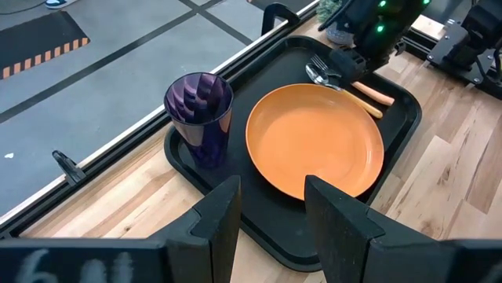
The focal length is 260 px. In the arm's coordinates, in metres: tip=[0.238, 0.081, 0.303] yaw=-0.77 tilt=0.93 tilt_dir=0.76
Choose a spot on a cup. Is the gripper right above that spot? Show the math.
Cup: pixel (199, 94)
Going straight down, the gripper lands at: (248, 275)
Offset right in the picture ≈ -0.078 m
Offset up in the picture ≈ 0.215 m
Picture right, in the arm's axes = (cos(yaw), sin(yaw)) = (cos(-0.77), sin(-0.77)) = (0.718, -0.696)
Picture up, in the arm's axes = (-sin(yaw), cos(yaw)) = (0.696, 0.718)
Move = offset right × picture right + offset up × picture up = -0.078 × (0.718, -0.696) + 0.215 × (0.696, 0.718) = (0.094, 0.209) m
Goal = tip + move = (0.238, 0.081) + (0.094, 0.209) = (0.332, 0.290) m
Distance to move = √(0.094² + 0.209²) = 0.229 m
Lined up (within 0.02 m)? 0.229 ≥ 0.02, so no
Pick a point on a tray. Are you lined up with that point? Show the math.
Tray: pixel (274, 216)
Going straight down, the gripper lands at: (248, 275)
Offset right in the picture ≈ 0.043 m
Offset up in the picture ≈ 0.088 m
Picture right, in the arm's axes = (cos(yaw), sin(yaw)) = (cos(-0.77), sin(-0.77)) = (0.718, -0.696)
Picture up, in the arm's axes = (-sin(yaw), cos(yaw)) = (0.696, 0.718)
Move = offset right × picture right + offset up × picture up = 0.043 × (0.718, -0.696) + 0.088 × (0.696, 0.718) = (0.092, 0.033) m
Goal = tip + move = (0.238, 0.081) + (0.092, 0.033) = (0.330, 0.114) m
Distance to move = √(0.092² + 0.033²) = 0.098 m
Lined up (within 0.02 m)? 0.098 ≥ 0.02, so no
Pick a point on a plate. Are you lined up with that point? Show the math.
Plate: pixel (312, 133)
Going straight down, the gripper lands at: (248, 275)
Offset right in the picture ≈ 0.124 m
Offset up in the picture ≈ 0.251 m
Picture right, in the arm's axes = (cos(yaw), sin(yaw)) = (cos(-0.77), sin(-0.77)) = (0.718, -0.696)
Picture up, in the arm's axes = (-sin(yaw), cos(yaw)) = (0.696, 0.718)
Move = offset right × picture right + offset up × picture up = 0.124 × (0.718, -0.696) + 0.251 × (0.696, 0.718) = (0.264, 0.094) m
Goal = tip + move = (0.238, 0.081) + (0.264, 0.094) = (0.502, 0.175) m
Distance to move = √(0.264² + 0.094²) = 0.280 m
Lined up (within 0.02 m)? 0.280 ≥ 0.02, so no
